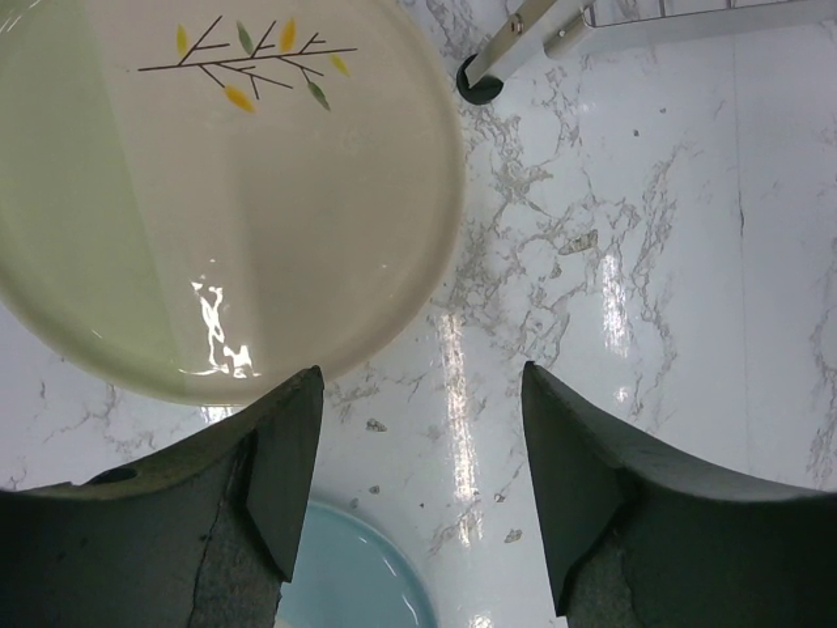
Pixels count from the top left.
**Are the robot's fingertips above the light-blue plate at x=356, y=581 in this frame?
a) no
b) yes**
b

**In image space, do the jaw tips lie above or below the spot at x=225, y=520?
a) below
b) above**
b

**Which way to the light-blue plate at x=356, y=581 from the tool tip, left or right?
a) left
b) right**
a

